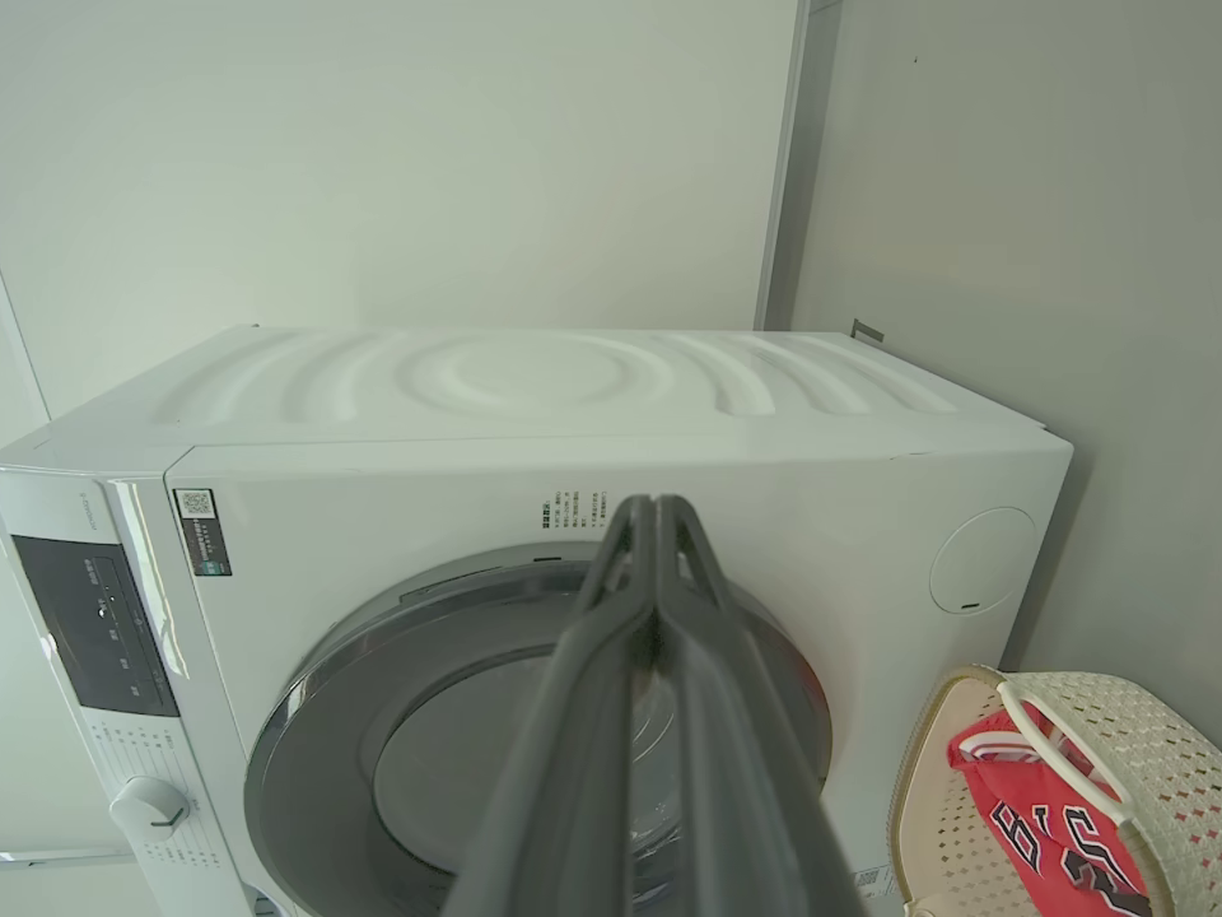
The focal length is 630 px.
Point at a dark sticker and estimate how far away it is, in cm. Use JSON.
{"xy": [194, 501], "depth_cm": 37.5}
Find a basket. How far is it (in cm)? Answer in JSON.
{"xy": [1200, 825], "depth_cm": 35.0}
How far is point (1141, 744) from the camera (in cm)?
39.3
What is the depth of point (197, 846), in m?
0.49
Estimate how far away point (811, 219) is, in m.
0.95
